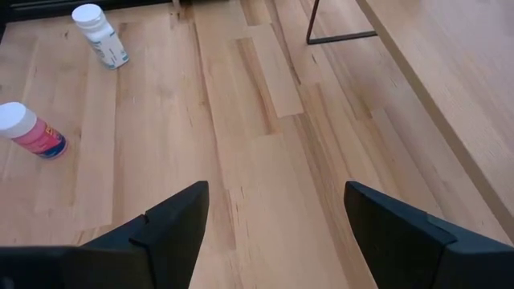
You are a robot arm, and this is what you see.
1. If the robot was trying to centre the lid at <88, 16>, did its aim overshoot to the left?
No
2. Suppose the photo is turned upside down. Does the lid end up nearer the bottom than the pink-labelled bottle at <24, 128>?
Yes
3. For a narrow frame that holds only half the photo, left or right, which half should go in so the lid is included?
Left
